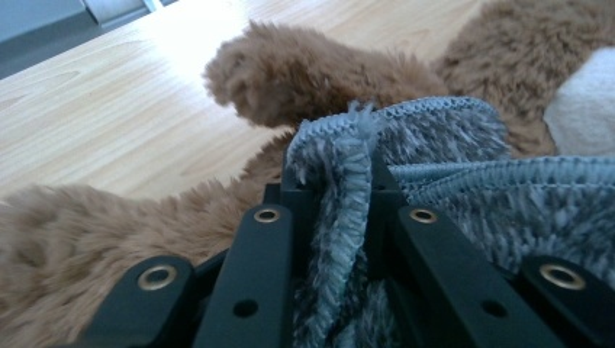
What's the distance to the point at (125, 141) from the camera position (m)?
0.25 meters
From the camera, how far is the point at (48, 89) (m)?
0.29 meters
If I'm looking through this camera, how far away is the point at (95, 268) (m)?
0.13 meters
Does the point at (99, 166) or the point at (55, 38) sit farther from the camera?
The point at (55, 38)
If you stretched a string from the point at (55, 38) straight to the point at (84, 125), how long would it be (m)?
1.47 meters
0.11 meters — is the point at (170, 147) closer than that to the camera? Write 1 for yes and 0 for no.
0
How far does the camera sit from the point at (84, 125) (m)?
0.26 meters
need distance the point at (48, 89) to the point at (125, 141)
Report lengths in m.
0.11 meters
